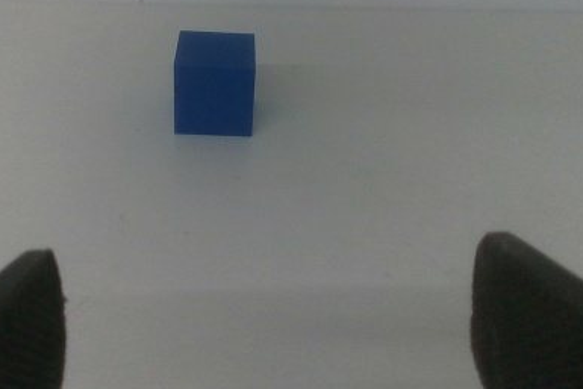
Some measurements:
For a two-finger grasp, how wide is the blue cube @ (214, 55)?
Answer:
roughly 49 mm
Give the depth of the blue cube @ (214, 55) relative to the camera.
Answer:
roughly 423 mm
